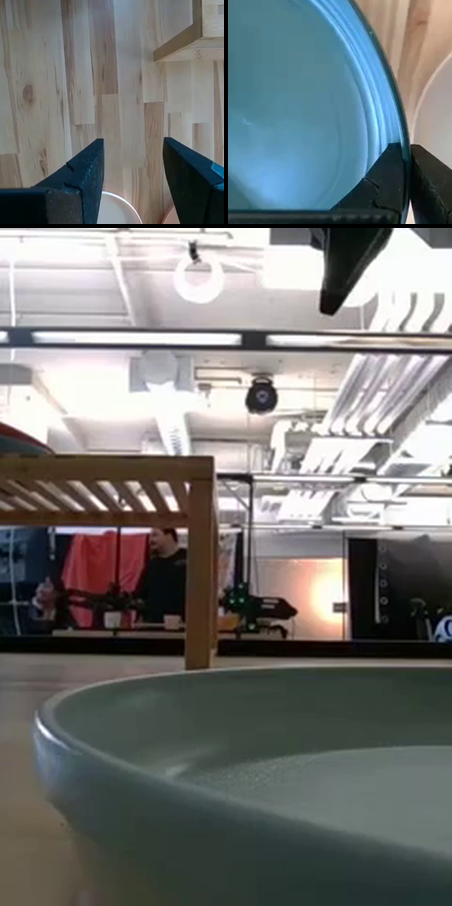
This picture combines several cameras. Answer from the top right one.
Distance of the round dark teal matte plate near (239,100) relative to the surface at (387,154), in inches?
4.0 in
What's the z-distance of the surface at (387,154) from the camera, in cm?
9.2 cm
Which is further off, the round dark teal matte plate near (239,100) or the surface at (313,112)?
the round dark teal matte plate near (239,100)
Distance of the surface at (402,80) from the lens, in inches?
8.1 in
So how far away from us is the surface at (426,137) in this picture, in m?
0.212 m
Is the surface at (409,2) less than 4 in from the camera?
no
